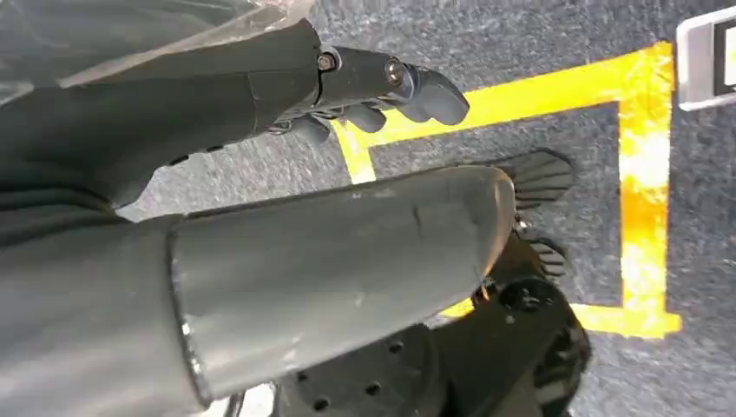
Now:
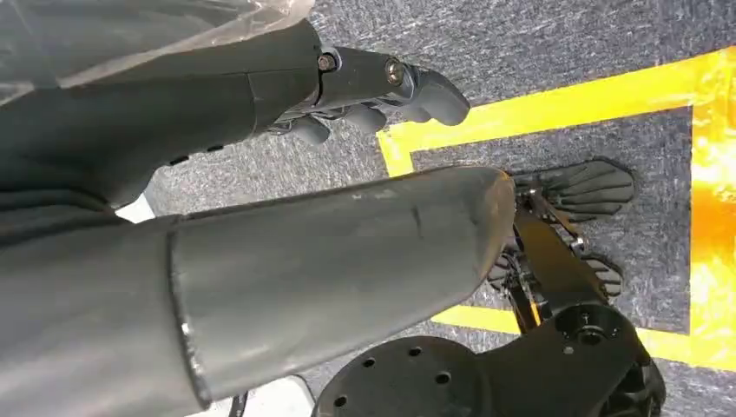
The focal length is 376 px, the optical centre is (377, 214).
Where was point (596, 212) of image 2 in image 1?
[540, 199]
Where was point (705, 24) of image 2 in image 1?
[626, 27]
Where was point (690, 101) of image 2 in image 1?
[616, 96]
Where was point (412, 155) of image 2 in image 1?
[370, 149]
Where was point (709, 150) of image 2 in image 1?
[634, 140]
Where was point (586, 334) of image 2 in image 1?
[525, 306]
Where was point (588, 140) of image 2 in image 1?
[531, 132]
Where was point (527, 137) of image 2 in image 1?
[477, 130]
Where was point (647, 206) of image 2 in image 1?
[584, 192]
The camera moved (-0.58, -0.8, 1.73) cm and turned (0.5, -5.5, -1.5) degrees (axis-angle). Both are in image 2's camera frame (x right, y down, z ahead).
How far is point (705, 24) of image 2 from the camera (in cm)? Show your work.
Same point in image 1: (626, 27)
Lens distortion: small
Corrected for the turn = (626, 27) rotated by (-0.5, 5.5, 1.5) degrees = (686, 25)
Parallax in x = 686 − 705 = -19 px
Pixels from centre = 686 − 377 = 309 px
Depth = (focal length × move right − pixels from centre × move ahead) ÷ parallax = (376 × (-0.58) − 309 × 1.73) ÷ (-19) = (-218.08 − 534.57) ÷ (-19) = -752.65 ÷ (-19) = 39.6 cm
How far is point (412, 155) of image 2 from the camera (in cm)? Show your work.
Same point in image 1: (370, 149)
Lens distortion: small
Corrected for the turn = (370, 149) rotated by (-0.5, 5.5, 1.5) degrees = (408, 152)
Parallax in x = 408 − 412 = -4 px, too small to triangulate
Depth by eye ≈ 62.6 cm
